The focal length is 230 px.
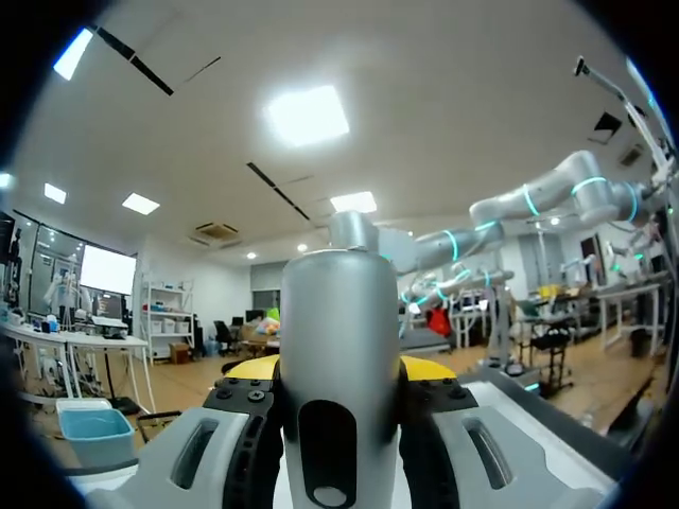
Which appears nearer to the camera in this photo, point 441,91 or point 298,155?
point 441,91

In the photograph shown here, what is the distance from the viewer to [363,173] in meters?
2.614

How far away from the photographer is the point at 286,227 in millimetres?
4028

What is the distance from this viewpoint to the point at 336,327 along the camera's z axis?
0.251 feet

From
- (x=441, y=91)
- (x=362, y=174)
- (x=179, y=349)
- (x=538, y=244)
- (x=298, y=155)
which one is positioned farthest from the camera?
(x=538, y=244)

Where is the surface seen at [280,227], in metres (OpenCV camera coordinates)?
(-1.189, -0.655, 4.007)

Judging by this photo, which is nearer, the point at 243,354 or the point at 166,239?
the point at 166,239

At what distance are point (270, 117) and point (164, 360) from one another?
4.485m

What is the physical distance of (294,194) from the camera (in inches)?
116.96

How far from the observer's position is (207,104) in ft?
4.165

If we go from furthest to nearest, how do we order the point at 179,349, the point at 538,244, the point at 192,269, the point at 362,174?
1. the point at 192,269
2. the point at 538,244
3. the point at 179,349
4. the point at 362,174

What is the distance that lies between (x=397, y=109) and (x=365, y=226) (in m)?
1.782

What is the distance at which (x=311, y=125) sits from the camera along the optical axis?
171.2cm

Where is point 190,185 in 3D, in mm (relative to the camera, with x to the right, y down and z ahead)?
(-2033, -1026, 2318)

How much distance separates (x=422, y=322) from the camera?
423.1 centimetres

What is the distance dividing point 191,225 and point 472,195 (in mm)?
4890

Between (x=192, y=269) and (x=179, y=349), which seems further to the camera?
(x=192, y=269)

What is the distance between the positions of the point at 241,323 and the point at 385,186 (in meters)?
4.998

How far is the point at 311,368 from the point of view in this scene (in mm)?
73

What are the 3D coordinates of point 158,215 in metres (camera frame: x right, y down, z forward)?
(-3.214, -0.814, 2.824)

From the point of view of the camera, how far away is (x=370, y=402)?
0.230 feet

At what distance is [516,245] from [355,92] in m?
5.511

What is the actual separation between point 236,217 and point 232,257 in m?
2.044
